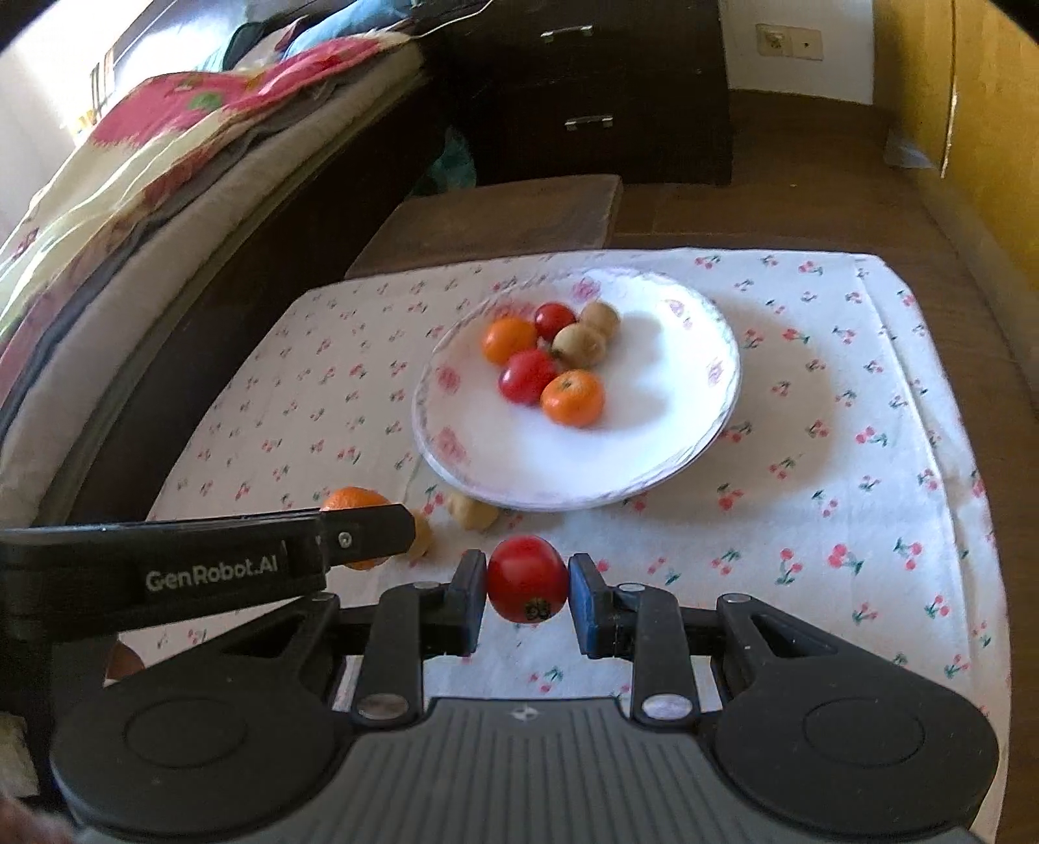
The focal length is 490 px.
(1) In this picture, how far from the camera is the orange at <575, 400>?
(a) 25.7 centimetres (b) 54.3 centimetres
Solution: a
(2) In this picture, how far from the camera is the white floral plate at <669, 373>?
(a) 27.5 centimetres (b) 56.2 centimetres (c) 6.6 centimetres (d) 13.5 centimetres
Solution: a
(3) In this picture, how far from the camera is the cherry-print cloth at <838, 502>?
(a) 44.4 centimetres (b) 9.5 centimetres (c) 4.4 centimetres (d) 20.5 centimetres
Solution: d
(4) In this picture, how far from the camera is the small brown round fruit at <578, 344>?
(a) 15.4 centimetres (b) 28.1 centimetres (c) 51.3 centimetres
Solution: b
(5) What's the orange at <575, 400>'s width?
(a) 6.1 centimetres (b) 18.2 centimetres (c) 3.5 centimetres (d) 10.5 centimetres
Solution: c
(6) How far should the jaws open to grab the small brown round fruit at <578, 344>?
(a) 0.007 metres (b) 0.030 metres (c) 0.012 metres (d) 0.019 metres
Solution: b
